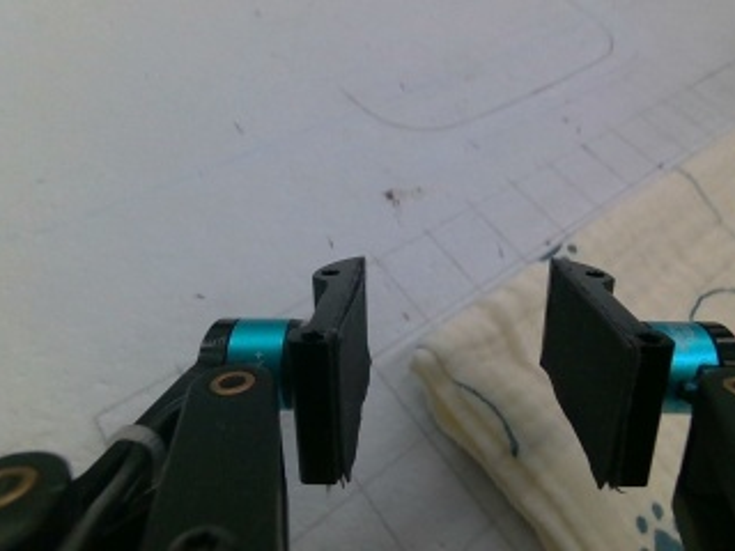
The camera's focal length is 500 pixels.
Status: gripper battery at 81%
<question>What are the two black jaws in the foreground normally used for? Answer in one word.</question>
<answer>Gripping</answer>
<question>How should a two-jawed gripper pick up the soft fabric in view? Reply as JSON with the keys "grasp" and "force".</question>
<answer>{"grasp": "pinch a fold or the near corner", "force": "gentle"}</answer>
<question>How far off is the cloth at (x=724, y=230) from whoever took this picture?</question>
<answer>15.1 centimeters.</answer>
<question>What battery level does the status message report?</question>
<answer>81%</answer>
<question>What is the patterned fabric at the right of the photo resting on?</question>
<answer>It is resting on a pale surface marked with thin drawn lines.</answer>
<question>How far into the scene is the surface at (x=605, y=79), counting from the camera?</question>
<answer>21.1 centimeters.</answer>
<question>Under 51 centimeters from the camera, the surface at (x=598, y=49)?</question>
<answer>Yes.</answer>
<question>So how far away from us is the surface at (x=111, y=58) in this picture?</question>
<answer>18.6 centimeters.</answer>
